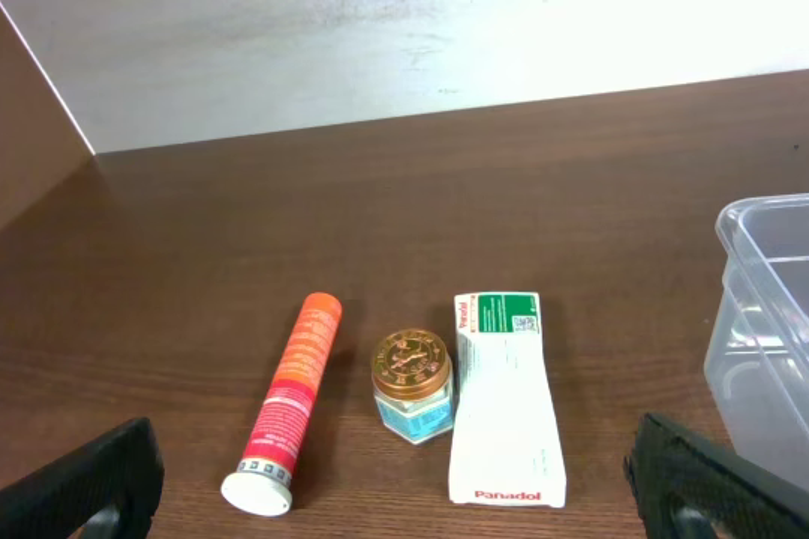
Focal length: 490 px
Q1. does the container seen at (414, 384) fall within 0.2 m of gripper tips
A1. Yes

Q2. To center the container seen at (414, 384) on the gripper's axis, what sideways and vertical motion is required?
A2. Right 0.008 m and down 0.080 m

